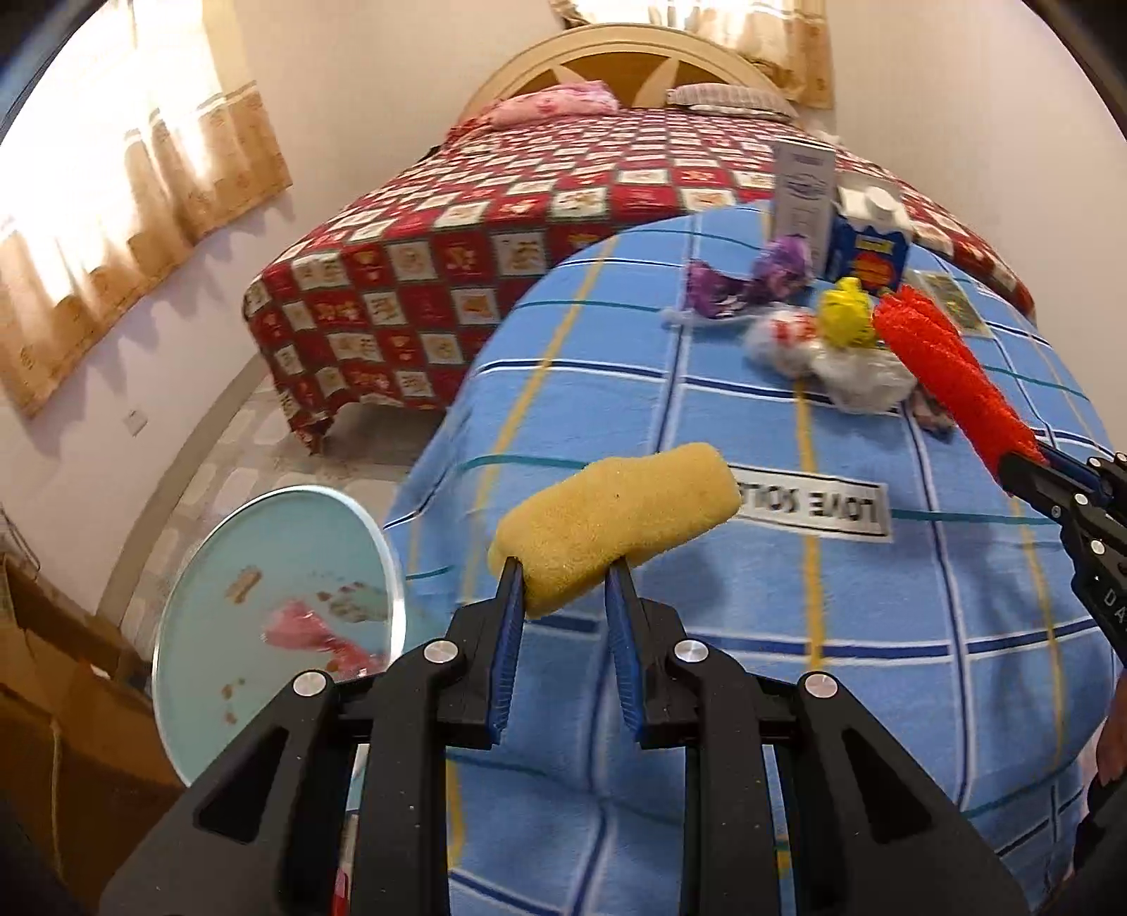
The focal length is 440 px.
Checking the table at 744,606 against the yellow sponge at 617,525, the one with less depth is the yellow sponge.
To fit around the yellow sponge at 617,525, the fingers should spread three centimetres.
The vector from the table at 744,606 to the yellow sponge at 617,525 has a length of eight centimetres.
